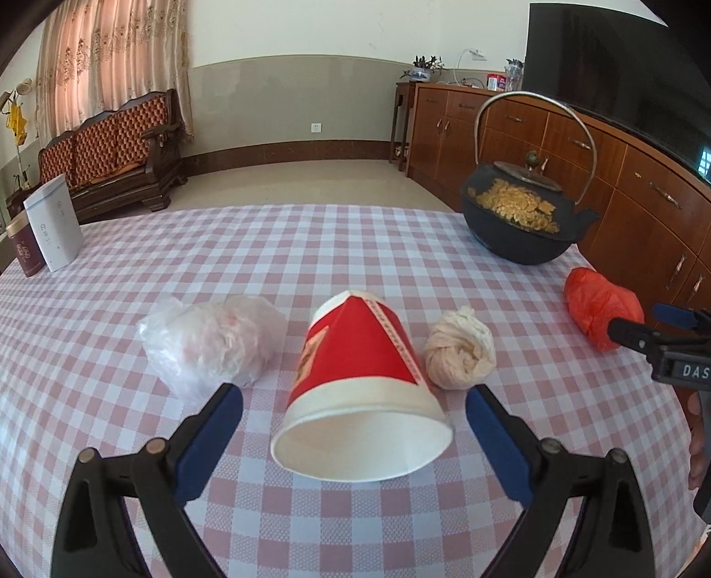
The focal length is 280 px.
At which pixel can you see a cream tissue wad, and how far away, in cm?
[461, 348], 15.1 cm

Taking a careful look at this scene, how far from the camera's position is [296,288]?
0.226m

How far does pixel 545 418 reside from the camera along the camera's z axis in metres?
0.137

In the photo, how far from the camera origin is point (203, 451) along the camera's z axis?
6.6 centimetres

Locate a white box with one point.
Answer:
(54, 229)

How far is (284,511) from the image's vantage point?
0.321 ft

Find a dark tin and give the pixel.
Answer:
[24,247]

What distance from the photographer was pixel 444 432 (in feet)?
0.314

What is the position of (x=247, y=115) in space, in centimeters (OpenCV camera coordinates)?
(-85.6, -141.4, 183.6)

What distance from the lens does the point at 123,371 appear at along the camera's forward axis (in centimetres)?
14.4

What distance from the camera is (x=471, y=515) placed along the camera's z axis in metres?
0.097

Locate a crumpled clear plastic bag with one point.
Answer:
(212,348)

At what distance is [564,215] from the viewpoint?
22.1cm

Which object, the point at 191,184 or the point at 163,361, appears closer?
the point at 163,361

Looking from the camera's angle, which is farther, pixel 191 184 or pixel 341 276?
pixel 191 184

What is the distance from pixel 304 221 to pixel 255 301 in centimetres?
18.8

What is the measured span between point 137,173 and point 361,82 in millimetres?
1819

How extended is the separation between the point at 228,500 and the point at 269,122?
7.983 feet

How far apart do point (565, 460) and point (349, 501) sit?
98 mm

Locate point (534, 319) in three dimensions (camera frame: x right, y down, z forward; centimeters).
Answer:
(15.6, 2.4, 20.9)

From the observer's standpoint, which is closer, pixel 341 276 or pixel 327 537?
pixel 327 537
